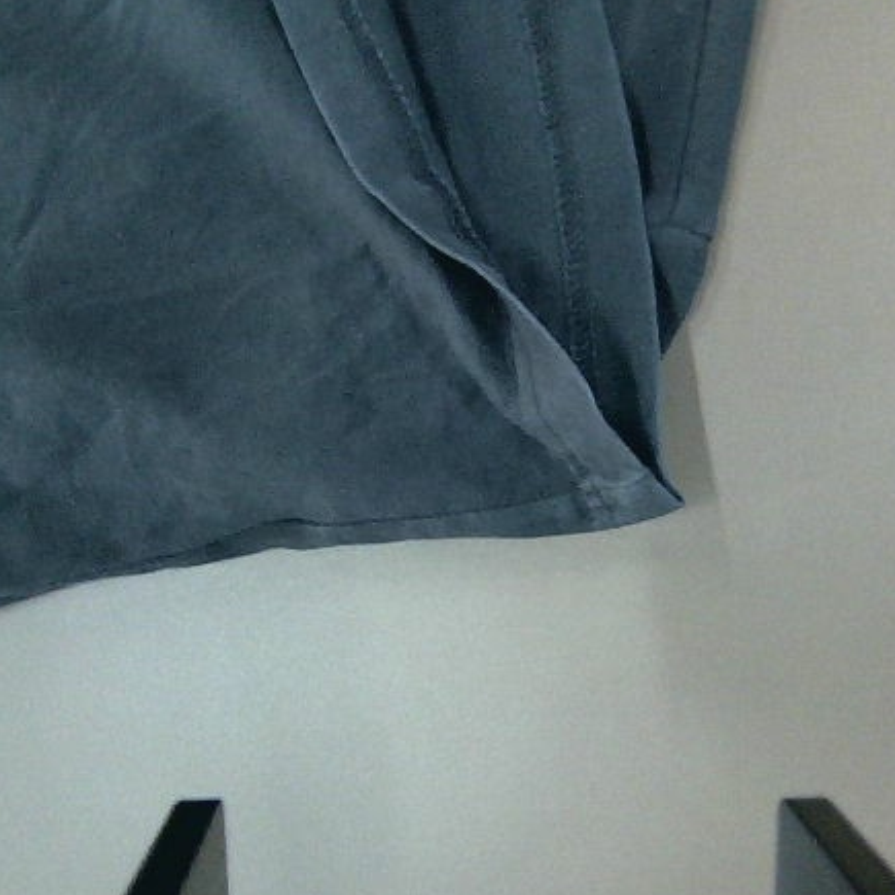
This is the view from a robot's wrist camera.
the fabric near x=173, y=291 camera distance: 28.3 centimetres
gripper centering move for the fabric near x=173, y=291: left by 8.8 centimetres; up by 10.2 centimetres
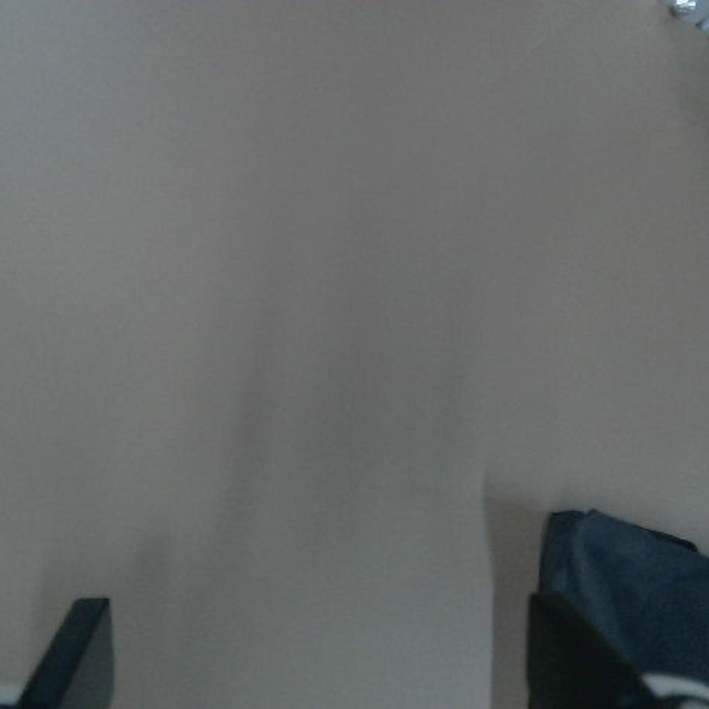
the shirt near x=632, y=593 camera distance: 23.6 centimetres
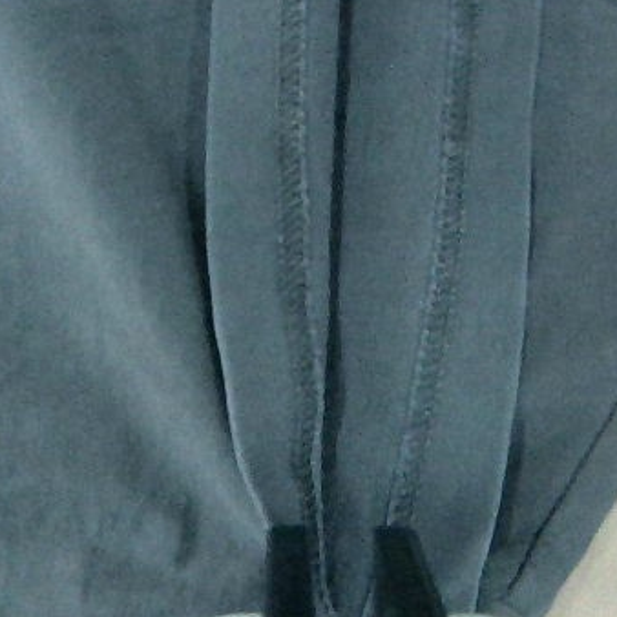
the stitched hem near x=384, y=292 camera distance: 20.6 centimetres
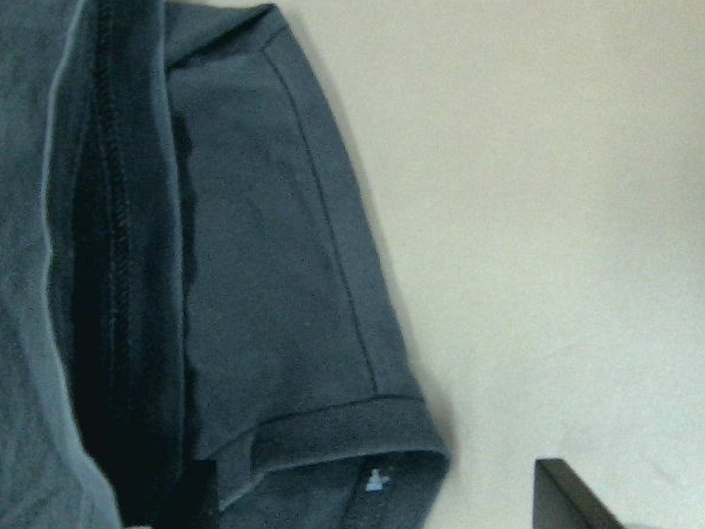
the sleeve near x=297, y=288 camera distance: 22.0 centimetres
